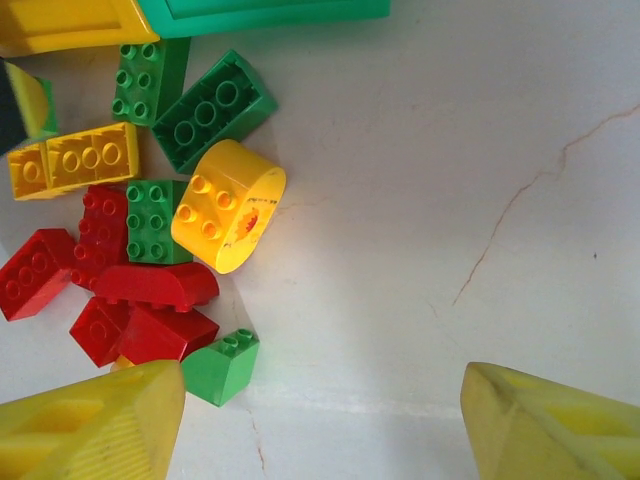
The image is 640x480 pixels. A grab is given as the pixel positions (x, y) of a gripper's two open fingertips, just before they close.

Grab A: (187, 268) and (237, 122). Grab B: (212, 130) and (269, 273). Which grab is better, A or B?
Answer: B

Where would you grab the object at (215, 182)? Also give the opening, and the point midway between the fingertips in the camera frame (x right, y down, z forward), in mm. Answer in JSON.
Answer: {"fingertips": [[185, 171], [295, 247]], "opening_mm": 78, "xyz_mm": [-43, -17, 213]}

